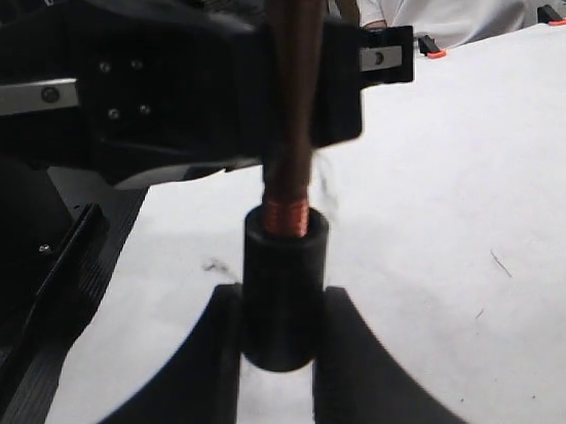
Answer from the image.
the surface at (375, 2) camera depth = 83 centimeters
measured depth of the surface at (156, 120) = 12 centimeters
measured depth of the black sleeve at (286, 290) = 10 centimeters
